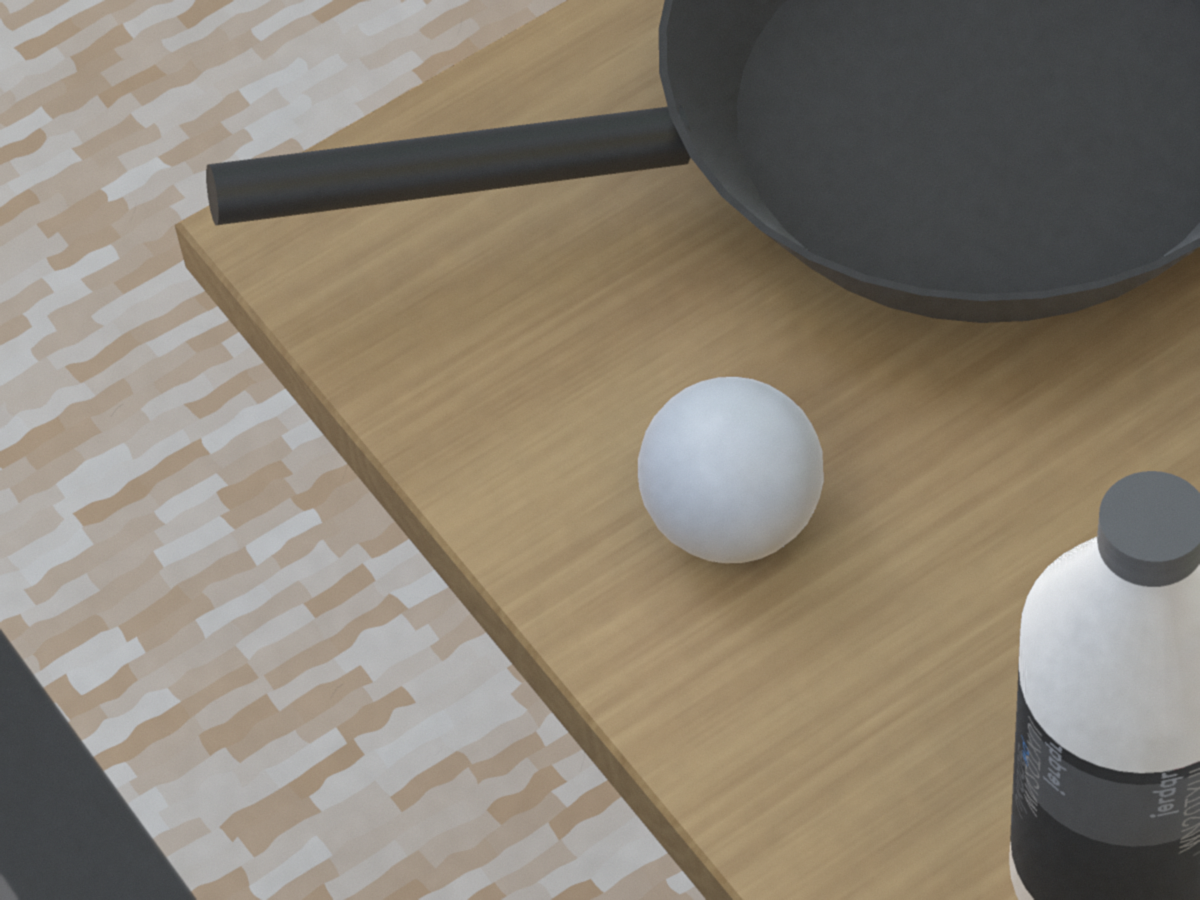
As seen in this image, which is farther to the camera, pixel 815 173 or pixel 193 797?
pixel 193 797

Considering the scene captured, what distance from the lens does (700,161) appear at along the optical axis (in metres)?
1.284

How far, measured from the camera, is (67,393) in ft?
7.342

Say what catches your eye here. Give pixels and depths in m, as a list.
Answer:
- bottle [1113,707]: 1.027 m

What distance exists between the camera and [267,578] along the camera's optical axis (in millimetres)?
2150

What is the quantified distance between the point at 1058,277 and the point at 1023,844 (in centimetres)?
25.1

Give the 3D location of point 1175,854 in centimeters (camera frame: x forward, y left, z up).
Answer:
(109.0, -17.3, -12.2)

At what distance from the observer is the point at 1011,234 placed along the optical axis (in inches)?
51.46

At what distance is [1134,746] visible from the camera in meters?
1.034

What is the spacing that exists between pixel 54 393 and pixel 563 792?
0.432m

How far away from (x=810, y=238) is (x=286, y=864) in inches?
32.66

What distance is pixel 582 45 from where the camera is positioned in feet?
4.520

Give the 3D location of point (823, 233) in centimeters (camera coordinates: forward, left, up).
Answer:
(131.3, -8.1, 7.8)

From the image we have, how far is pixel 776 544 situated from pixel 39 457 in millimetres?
1077

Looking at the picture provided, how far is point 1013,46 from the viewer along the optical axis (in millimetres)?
1357

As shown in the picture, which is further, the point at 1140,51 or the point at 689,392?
the point at 1140,51

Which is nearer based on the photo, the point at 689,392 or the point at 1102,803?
the point at 1102,803

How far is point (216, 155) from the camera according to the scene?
2338mm
